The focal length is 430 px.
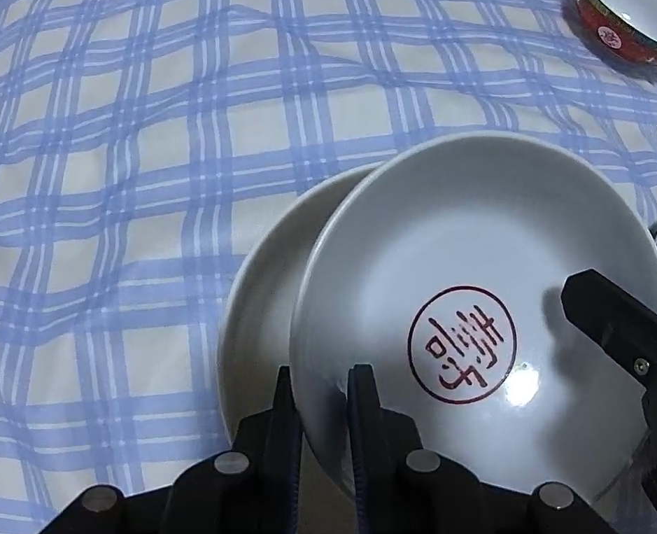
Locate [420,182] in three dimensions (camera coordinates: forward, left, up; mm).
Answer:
(121, -26, 24)

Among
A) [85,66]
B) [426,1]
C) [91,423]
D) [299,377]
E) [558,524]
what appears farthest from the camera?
[426,1]

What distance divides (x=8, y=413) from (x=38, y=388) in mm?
24

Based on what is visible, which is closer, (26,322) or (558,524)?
(558,524)

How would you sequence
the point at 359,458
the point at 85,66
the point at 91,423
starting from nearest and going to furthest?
1. the point at 359,458
2. the point at 91,423
3. the point at 85,66

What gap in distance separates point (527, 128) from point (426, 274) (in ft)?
0.418

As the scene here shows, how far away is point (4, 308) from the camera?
165 millimetres

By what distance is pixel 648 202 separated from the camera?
208 mm

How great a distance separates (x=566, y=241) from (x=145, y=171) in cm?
19.1

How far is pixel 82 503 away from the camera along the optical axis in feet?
0.199

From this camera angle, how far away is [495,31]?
0.255m

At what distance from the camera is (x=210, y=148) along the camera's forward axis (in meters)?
0.203

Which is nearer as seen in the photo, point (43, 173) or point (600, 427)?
point (600, 427)

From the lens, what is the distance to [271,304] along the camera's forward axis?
14.7 cm

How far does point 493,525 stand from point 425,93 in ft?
0.654

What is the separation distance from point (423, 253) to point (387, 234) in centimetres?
1.7

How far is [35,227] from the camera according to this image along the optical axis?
190mm

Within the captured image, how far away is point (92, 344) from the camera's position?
0.164m

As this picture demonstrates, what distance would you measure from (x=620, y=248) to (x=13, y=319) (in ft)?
0.820

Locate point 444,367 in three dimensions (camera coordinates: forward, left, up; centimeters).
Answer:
(14.4, -4.1, -3.5)

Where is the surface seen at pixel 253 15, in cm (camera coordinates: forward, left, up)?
(23.1, 4.6, 15.4)

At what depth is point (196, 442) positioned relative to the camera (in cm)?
15.9

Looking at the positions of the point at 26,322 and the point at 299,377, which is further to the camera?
the point at 26,322
